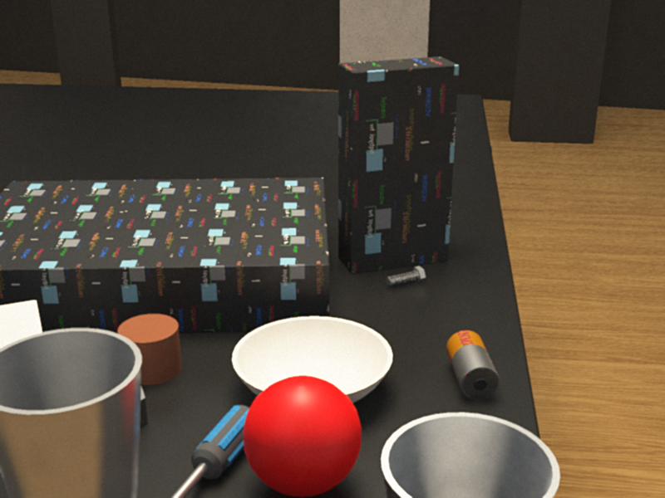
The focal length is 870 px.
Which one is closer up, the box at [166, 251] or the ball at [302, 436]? the ball
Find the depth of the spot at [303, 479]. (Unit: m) 0.464 m
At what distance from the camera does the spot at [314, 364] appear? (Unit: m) 0.619 m
